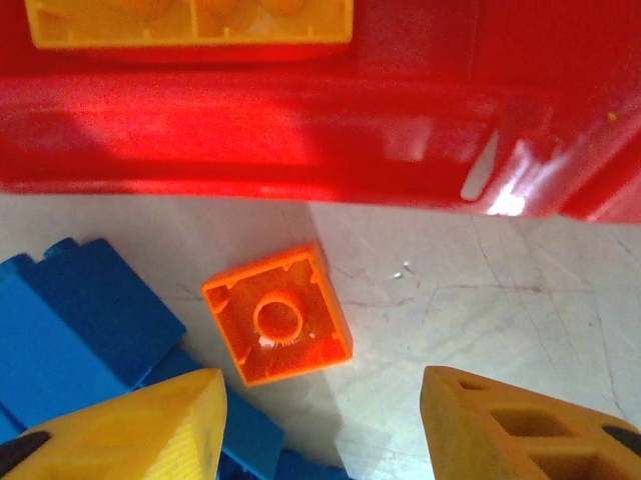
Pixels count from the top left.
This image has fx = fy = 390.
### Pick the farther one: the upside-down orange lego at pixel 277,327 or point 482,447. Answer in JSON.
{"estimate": "upside-down orange lego at pixel 277,327"}

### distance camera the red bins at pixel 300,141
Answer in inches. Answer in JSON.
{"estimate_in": 2.5}

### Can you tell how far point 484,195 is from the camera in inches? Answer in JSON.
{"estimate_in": 2.6}

